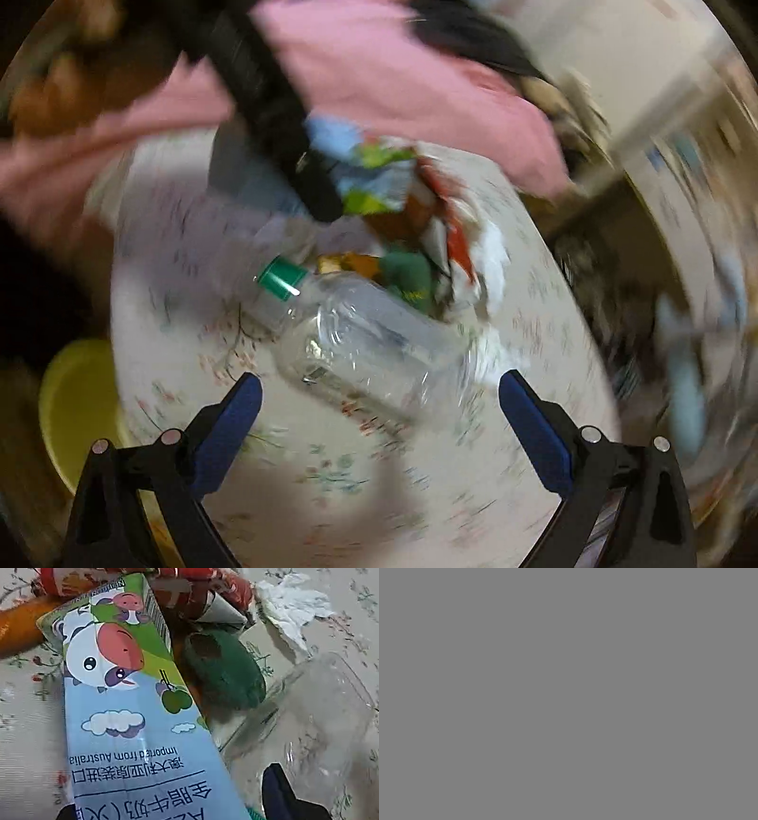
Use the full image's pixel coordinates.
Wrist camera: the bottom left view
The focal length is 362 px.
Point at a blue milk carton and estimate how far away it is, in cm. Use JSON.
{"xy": [146, 770], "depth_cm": 10.0}
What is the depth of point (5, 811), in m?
0.126
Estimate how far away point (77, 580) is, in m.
0.156
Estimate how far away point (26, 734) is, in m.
0.143
